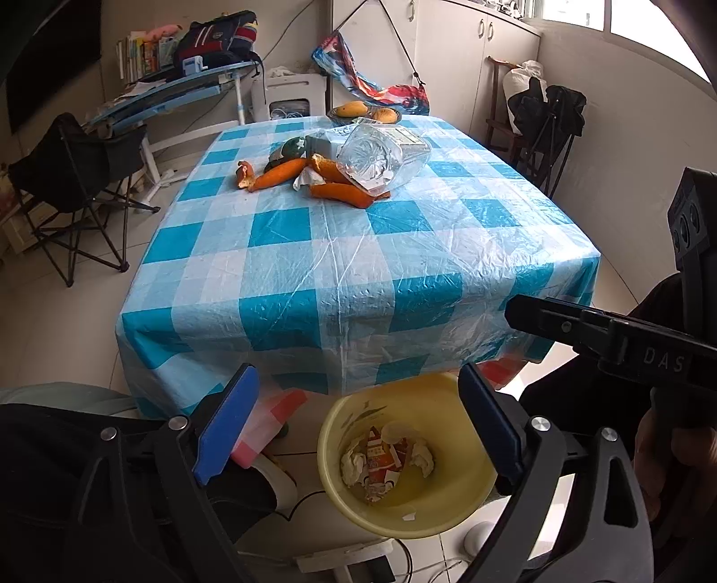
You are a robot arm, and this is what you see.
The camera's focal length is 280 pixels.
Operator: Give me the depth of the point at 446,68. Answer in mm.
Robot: About 1007 mm.
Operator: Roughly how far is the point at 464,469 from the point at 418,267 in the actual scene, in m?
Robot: About 0.342 m.
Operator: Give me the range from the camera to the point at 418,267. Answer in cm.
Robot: About 20.2 cm.
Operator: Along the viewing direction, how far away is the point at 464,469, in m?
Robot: About 0.336 m.
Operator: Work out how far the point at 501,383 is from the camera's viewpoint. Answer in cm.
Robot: About 39.4 cm.
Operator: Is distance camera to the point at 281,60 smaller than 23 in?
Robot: Nope.
